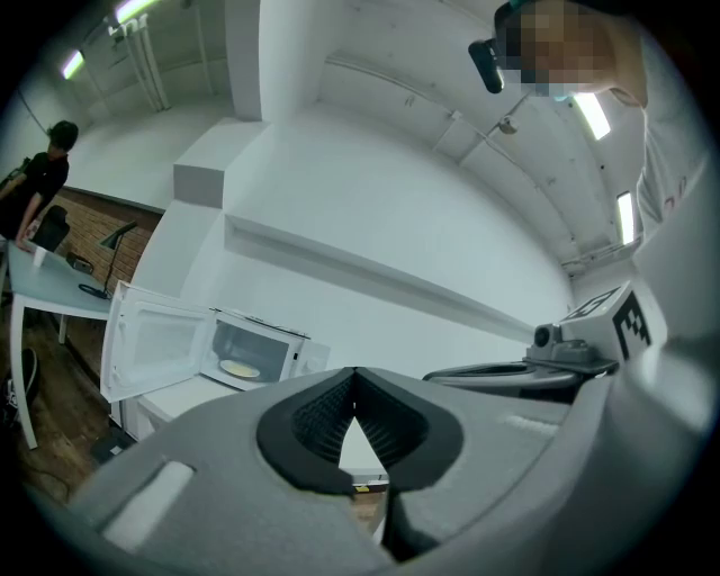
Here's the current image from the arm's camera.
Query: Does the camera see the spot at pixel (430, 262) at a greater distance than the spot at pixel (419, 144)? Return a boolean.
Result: false
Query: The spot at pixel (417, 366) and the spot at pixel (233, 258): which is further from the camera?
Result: Out of the spot at pixel (417, 366) and the spot at pixel (233, 258), the one further from the camera is the spot at pixel (417, 366).
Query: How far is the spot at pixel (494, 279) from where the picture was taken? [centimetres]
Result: The camera is separated from the spot at pixel (494, 279) by 123.2 cm.
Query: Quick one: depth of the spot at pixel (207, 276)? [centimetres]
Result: The distance from the camera to the spot at pixel (207, 276) is 73.8 cm.
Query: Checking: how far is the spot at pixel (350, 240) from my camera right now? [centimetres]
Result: Along the camera's viewing axis, the spot at pixel (350, 240) is 90.2 cm out.
